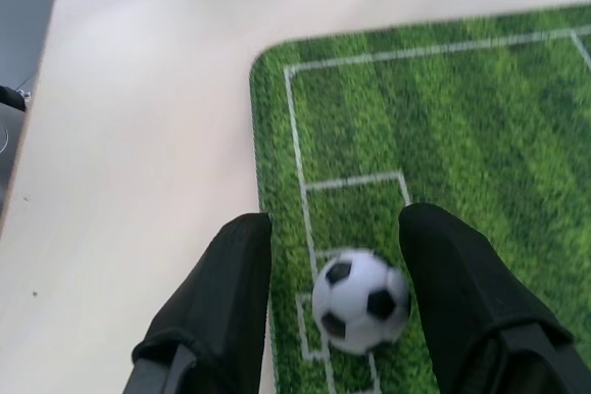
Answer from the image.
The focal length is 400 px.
Q: how wide the soccer ball at pixel (359,299) is?
A: 0.024 m.
Q: Please tell me the depth of the soccer ball at pixel (359,299) as seen from the camera.
A: 0.088 m.
